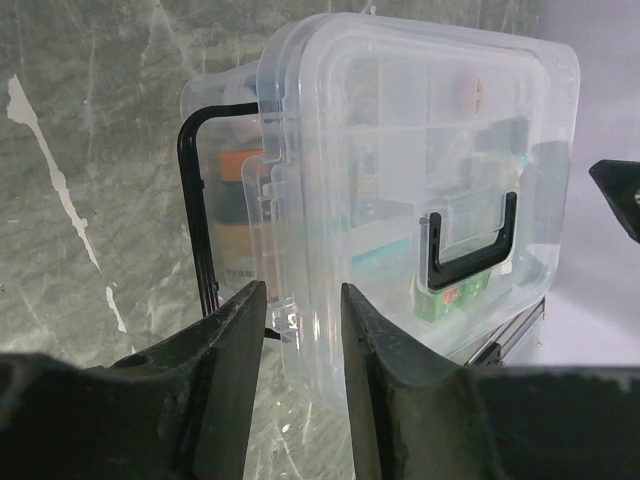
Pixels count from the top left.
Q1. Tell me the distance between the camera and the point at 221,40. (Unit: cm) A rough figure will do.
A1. 24 cm

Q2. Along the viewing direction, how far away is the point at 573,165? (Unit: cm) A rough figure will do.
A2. 61 cm

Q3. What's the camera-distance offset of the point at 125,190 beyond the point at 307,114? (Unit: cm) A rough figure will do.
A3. 8 cm

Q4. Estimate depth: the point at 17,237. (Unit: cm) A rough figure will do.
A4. 19 cm

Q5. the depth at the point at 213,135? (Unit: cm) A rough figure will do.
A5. 24 cm

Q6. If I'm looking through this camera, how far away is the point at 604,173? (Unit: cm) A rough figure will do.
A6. 28 cm

